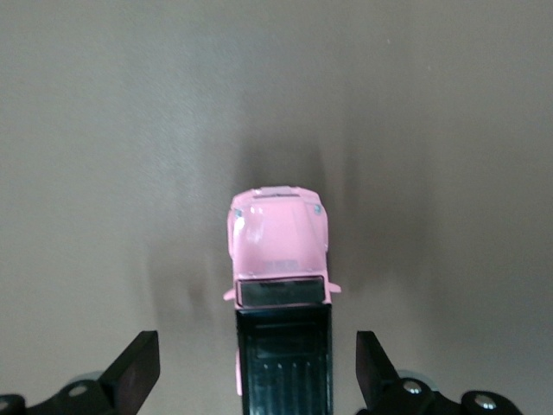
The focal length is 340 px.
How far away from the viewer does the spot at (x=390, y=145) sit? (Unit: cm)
That's 18.7 centimetres.
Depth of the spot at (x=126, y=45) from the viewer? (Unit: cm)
16.9 centimetres or so.
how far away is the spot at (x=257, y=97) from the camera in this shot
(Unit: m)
It's 0.176 metres away.
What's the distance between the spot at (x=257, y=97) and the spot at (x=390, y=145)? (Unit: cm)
About 7.8 centimetres.
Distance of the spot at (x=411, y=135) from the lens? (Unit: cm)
The spot at (x=411, y=135) sits about 18.6 centimetres away.
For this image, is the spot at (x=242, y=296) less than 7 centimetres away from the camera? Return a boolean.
false
